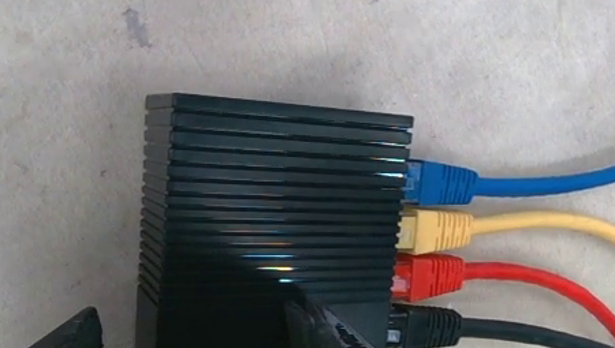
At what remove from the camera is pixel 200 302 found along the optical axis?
0.443ft

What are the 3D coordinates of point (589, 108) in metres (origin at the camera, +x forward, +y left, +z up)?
(0.227, -0.101, 0.023)

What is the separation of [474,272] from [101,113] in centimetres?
12.8

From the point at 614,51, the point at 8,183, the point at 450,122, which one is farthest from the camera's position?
the point at 614,51

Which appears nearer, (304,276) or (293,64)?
(304,276)

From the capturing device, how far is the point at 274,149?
141mm

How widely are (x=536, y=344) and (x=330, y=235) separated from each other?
102mm

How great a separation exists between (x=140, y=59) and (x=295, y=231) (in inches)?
2.40

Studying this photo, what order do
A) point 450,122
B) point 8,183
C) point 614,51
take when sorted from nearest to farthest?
point 8,183, point 450,122, point 614,51

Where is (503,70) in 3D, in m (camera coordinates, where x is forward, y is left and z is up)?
(0.208, -0.065, 0.034)

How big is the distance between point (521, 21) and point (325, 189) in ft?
0.343

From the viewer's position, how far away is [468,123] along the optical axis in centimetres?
20.3

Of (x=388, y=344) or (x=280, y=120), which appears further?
(x=388, y=344)

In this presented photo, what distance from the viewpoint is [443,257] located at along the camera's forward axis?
181 millimetres

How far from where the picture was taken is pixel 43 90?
14.3 cm

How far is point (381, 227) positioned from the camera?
15.9 centimetres

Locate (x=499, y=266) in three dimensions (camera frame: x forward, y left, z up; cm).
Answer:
(20.4, -6.4, -3.2)

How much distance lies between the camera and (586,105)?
0.742ft

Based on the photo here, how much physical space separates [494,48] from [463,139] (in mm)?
32

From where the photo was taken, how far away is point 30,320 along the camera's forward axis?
144 millimetres

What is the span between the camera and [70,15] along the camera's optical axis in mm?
145

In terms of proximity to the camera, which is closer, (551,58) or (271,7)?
(271,7)

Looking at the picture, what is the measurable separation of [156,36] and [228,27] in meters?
0.021
